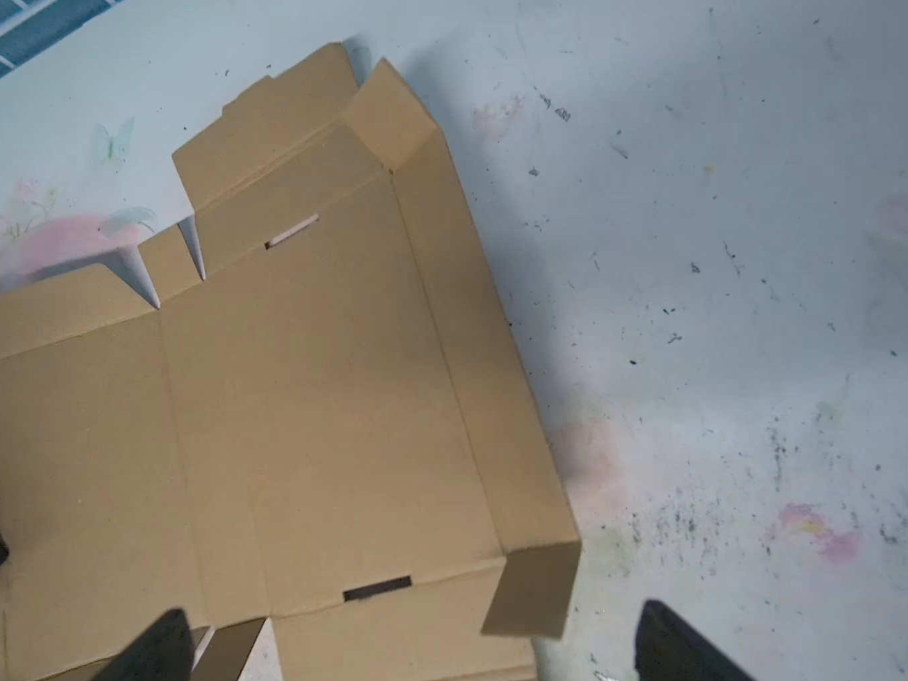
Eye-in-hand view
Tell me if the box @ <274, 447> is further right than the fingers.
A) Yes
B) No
B
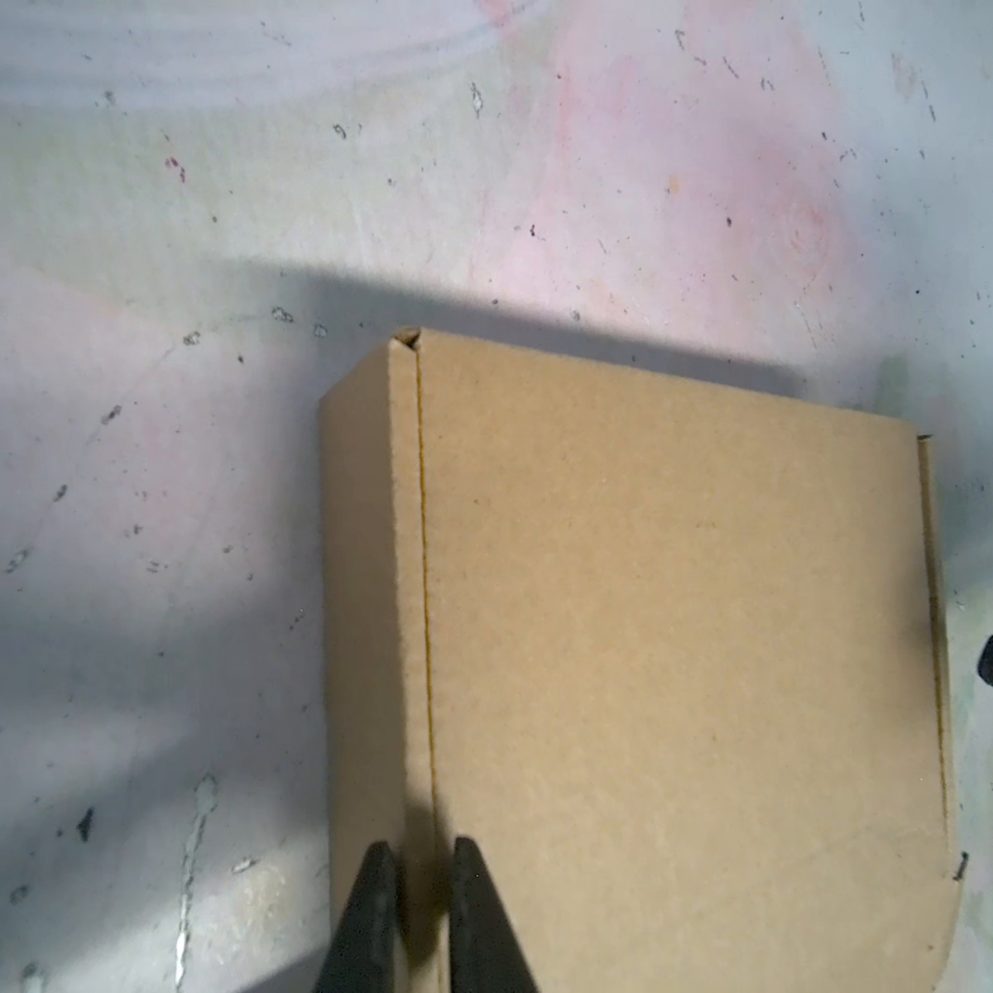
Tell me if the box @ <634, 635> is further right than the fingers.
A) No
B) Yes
B
